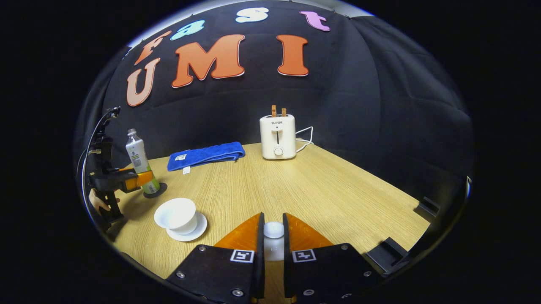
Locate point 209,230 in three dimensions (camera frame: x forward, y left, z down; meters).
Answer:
(0.194, 0.113, 0.156)

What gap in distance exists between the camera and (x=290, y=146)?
1.629ft

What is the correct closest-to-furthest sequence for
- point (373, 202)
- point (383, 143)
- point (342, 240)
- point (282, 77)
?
1. point (342, 240)
2. point (373, 202)
3. point (282, 77)
4. point (383, 143)

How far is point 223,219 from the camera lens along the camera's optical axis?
227 mm

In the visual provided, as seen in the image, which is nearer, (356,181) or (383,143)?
(356,181)

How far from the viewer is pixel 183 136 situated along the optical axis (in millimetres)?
621

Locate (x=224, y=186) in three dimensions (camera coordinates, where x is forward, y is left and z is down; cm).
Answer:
(35.1, 12.8, 9.7)

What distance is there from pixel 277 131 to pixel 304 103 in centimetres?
40.2

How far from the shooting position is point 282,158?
507 millimetres

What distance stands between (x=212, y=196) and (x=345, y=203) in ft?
1.029

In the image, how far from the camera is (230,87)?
582 mm

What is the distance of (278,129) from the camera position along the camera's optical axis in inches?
18.28

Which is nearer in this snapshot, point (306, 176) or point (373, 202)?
point (373, 202)

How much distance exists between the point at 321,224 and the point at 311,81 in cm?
81.2

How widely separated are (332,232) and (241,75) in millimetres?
763

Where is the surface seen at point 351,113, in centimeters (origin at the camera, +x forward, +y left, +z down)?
(72.8, -51.9, -30.8)

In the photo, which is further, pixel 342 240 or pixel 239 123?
pixel 239 123

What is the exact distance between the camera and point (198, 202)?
0.275 meters

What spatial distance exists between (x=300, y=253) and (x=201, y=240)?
0.652 ft

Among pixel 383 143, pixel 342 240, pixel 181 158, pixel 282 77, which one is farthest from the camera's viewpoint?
pixel 383 143

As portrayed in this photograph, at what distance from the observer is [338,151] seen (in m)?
0.827

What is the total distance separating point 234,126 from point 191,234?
61.7 cm

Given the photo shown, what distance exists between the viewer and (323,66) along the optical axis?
2.089ft
